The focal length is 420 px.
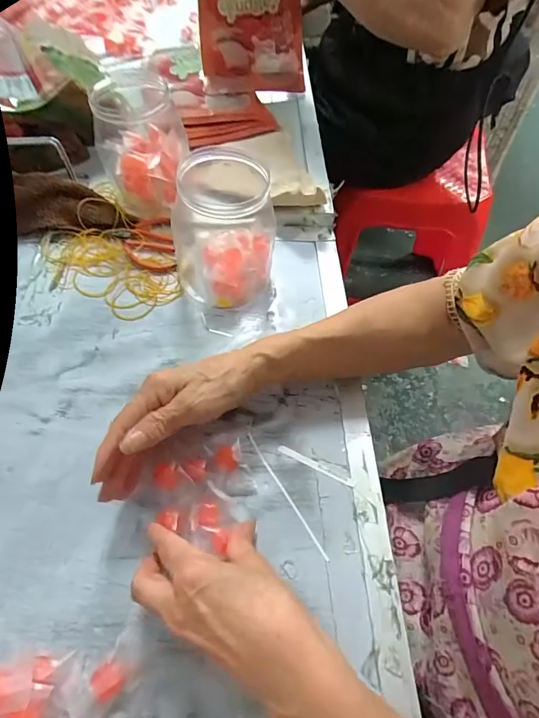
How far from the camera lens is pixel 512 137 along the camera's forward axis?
52.16 inches

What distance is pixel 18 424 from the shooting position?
38.5 cm

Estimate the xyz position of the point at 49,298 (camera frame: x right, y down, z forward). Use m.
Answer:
(-0.237, -0.065, 0.451)

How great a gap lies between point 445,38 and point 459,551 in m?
0.607

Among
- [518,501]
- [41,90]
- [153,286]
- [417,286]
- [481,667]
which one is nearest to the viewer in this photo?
[518,501]

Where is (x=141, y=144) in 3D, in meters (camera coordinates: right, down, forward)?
(-0.145, -0.243, 0.474)

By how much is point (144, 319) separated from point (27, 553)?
0.763 ft

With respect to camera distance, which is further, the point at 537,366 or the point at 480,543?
the point at 480,543

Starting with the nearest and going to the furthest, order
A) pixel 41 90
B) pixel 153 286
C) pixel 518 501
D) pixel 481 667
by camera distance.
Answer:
1. pixel 518 501
2. pixel 481 667
3. pixel 153 286
4. pixel 41 90

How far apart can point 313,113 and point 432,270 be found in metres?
0.826

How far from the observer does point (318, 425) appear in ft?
1.271

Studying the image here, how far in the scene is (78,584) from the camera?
327 mm

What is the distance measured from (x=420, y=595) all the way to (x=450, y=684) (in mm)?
73

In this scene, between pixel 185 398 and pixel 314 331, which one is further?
pixel 314 331

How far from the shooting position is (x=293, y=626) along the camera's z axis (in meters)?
0.232

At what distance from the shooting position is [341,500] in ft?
1.163

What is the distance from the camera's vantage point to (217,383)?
32.6cm

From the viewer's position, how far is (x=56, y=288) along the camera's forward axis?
458mm

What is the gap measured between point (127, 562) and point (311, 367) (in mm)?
218

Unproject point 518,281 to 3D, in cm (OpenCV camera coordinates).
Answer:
(16.8, -5.2, 28.2)

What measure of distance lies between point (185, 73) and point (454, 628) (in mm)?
781

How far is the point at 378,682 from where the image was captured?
0.955 feet

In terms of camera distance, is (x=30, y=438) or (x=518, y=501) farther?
(x=30, y=438)
